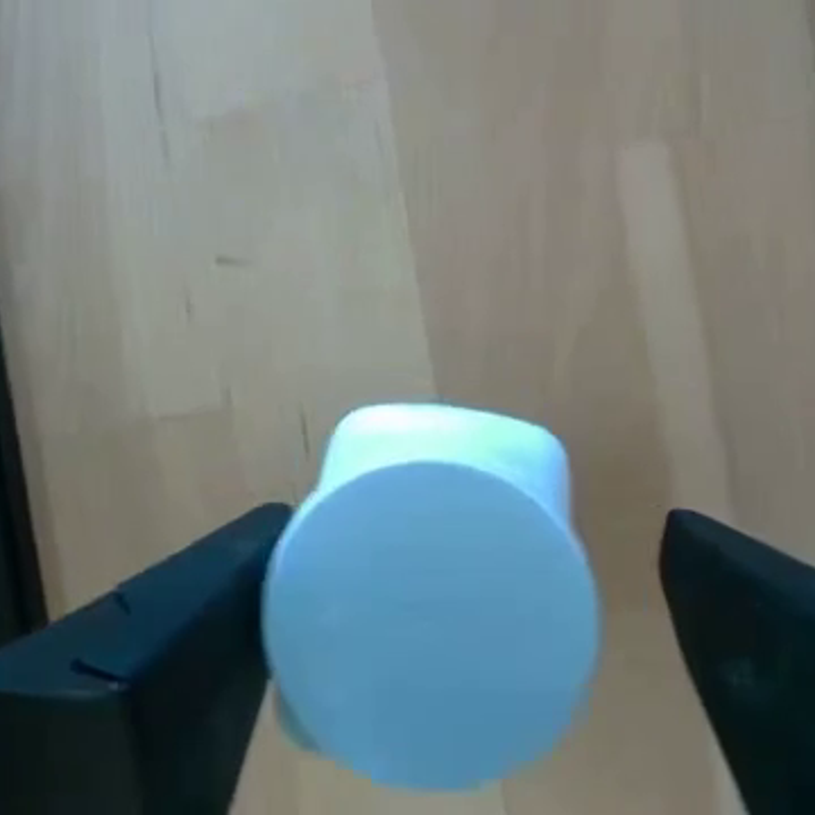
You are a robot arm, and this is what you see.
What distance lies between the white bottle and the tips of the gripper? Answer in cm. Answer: 3.3
